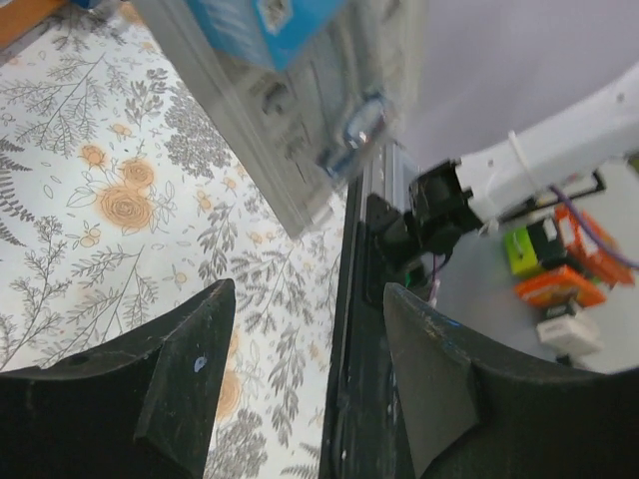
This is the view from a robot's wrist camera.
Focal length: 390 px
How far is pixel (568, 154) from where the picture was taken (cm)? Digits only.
37.4

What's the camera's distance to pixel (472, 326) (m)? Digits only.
0.599

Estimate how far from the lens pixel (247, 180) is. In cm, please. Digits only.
44.6

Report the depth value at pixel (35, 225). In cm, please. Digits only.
28.3

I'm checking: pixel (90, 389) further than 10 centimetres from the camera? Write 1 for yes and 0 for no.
0

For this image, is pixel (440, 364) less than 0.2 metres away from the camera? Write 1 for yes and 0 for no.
1

